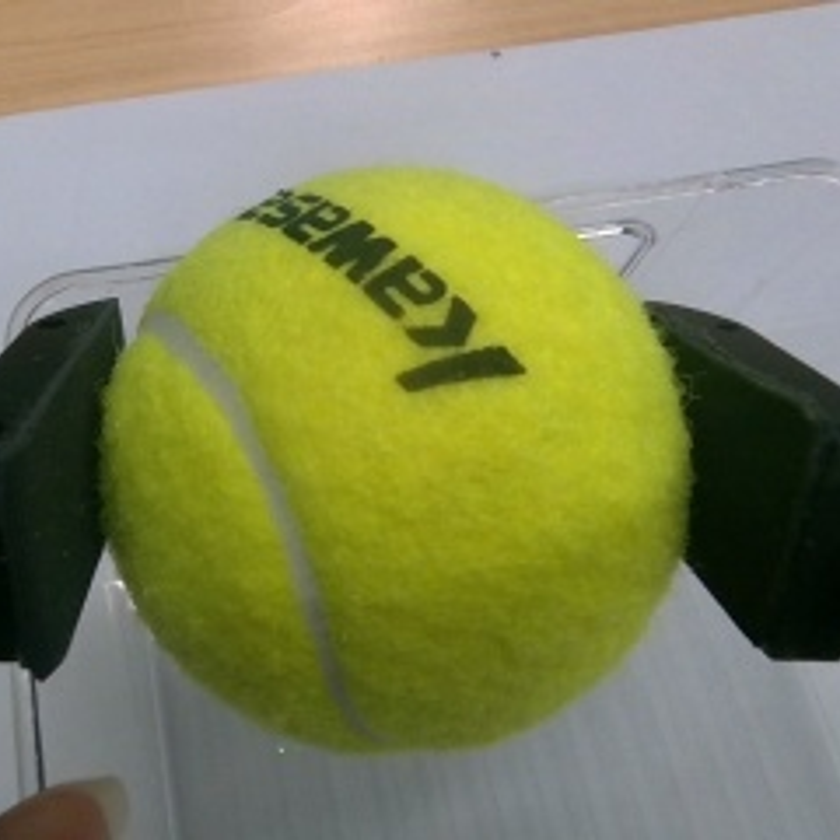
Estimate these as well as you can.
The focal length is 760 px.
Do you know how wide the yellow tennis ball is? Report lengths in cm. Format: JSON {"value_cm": 7}
